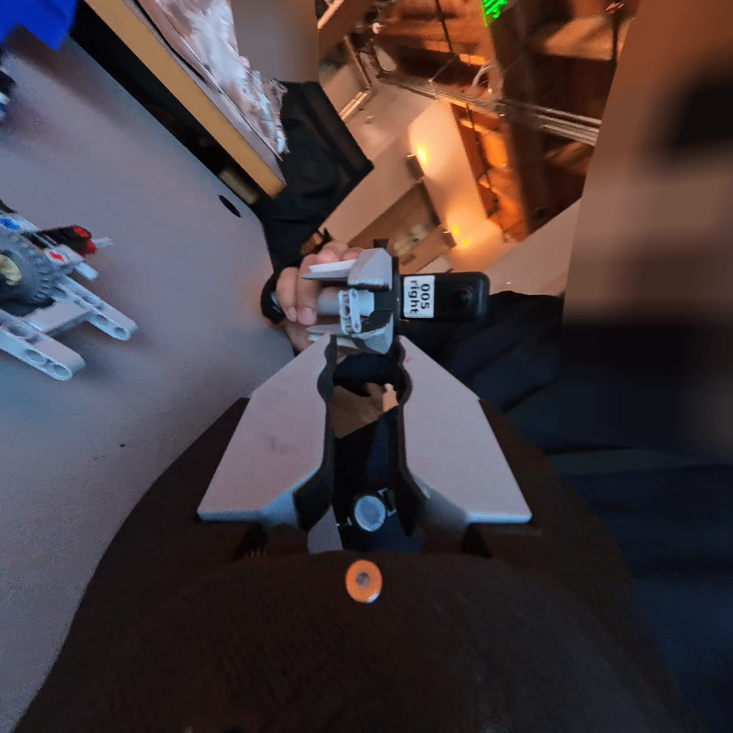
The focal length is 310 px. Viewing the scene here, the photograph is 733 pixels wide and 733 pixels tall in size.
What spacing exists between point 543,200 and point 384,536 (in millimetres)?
5297

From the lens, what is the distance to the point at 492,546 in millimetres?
58

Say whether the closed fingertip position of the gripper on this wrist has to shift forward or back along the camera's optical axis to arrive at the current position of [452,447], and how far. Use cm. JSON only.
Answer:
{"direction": "back", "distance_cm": 7.4}

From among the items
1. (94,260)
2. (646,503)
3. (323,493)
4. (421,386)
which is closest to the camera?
(323,493)

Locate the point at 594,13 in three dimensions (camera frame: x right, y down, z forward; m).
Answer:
(2.012, -3.114, 2.717)

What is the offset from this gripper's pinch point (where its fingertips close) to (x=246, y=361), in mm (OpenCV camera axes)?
(-91, 11, 81)

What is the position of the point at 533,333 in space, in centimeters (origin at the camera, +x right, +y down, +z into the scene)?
(18.7, -3.7, 34.5)

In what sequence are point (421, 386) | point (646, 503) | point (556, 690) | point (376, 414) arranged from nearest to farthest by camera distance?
point (556, 690), point (421, 386), point (646, 503), point (376, 414)

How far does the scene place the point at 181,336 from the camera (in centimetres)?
19.1

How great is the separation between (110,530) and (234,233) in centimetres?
35.8

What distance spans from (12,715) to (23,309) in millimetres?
128

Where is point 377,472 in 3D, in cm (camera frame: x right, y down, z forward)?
(1.0, 10.0, 28.9)

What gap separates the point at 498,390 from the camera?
31.4 centimetres

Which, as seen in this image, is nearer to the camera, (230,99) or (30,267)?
(30,267)

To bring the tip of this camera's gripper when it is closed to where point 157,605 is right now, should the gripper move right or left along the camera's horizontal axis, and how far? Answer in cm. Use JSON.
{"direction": "left", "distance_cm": 3.4}

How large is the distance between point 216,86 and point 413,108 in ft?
18.338

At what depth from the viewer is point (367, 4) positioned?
9.030ft

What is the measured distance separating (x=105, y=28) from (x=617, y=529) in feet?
2.289

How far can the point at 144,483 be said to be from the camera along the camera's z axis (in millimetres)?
123

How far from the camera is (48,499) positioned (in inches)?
3.82

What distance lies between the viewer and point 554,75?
3258mm

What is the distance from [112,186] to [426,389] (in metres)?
0.282

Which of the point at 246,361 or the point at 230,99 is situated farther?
the point at 230,99

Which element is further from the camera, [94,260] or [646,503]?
[646,503]

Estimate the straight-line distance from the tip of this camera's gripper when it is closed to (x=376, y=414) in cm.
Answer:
40.1

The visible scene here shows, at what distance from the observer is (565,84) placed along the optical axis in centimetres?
327.4

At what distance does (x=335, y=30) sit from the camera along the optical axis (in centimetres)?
278.8
